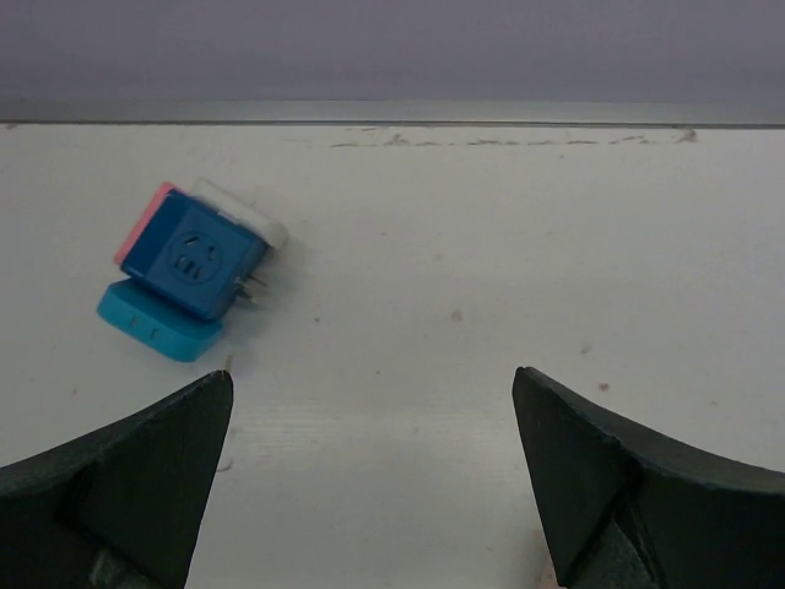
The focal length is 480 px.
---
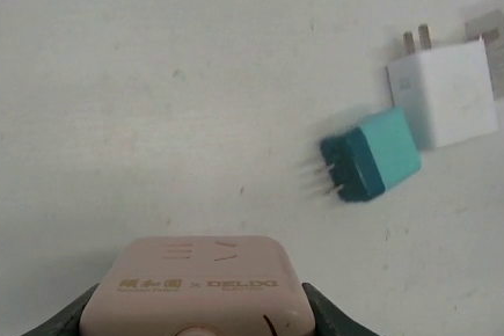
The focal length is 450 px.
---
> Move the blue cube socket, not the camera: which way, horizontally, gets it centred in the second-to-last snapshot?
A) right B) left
A
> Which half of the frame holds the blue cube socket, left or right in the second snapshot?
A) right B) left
A
